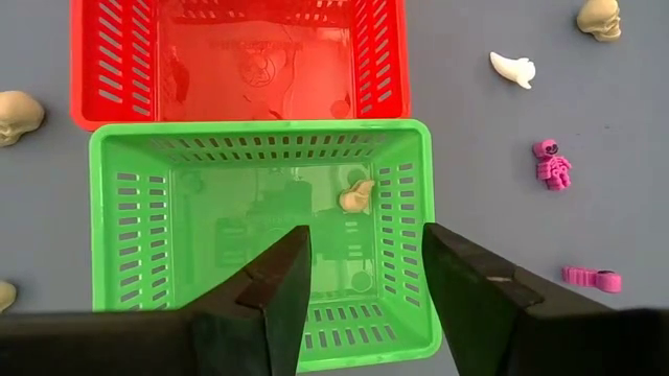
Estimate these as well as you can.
Could you tell me the side and height adjustment to line the gripper up with the small cream skull at column 22, row 111? Left 17.6 cm, then up 3.1 cm.
tool tip to the pink skeleton at column 554, row 167, distance please About 18.4 cm.
left or right of the jaws: the green basket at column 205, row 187 Left.
What forward distance along the tool axis separates the fingertips from the small cream skull at column 22, row 111? About 8.7 cm.
find the forward offset of the green basket from the fingertips along the approach axis About 9.4 cm.
